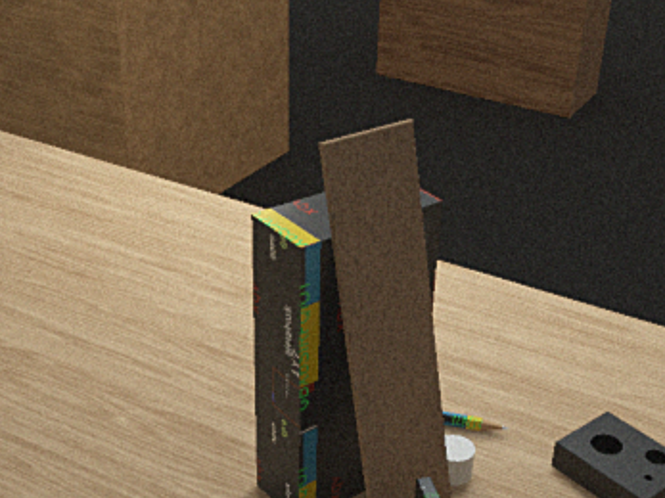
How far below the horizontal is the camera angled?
29 deg

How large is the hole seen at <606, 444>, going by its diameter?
2.2 centimeters

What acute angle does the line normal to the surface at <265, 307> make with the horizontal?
0 deg

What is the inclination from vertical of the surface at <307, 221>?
90 deg

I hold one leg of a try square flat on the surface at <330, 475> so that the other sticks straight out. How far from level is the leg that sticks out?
0 deg

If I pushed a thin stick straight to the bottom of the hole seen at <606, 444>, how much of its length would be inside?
1.2 centimeters

